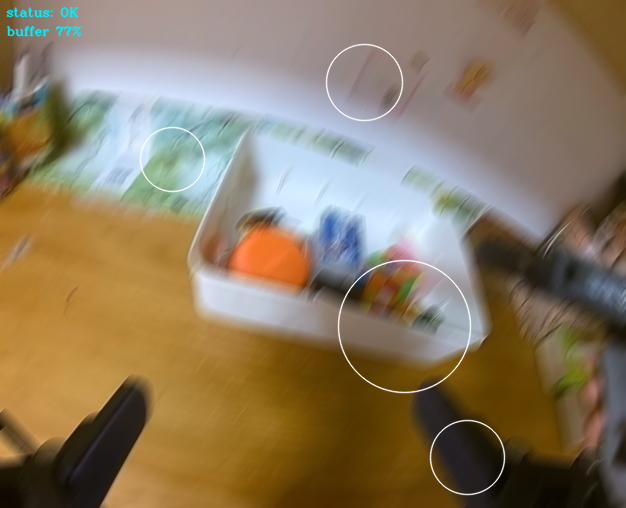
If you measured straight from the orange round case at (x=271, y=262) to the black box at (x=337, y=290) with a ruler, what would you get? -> 0.086 m
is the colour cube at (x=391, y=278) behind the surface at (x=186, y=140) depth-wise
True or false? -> False
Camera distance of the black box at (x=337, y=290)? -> 0.335 m
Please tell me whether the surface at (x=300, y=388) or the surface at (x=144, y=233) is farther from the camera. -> The surface at (x=144, y=233)
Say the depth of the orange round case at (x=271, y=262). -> 0.286 m
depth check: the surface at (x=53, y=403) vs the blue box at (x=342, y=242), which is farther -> The blue box at (x=342, y=242)
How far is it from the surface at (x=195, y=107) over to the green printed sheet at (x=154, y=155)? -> 0.108 m
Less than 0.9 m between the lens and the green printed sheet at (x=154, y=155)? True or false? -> True
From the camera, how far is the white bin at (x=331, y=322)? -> 0.278 m
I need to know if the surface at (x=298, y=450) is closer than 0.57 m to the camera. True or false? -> True
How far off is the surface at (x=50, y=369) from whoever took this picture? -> 0.200 m
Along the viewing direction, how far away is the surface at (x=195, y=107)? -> 0.363 m
